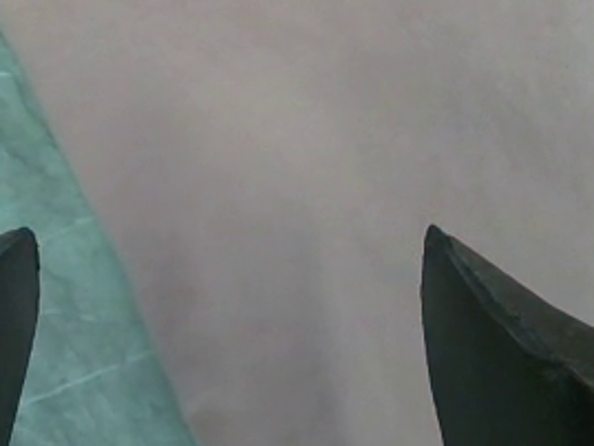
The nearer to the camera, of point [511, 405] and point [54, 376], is point [511, 405].
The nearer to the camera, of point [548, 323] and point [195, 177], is point [548, 323].
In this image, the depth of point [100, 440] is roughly 24.8 centimetres.
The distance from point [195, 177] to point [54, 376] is 6.8 centimetres.
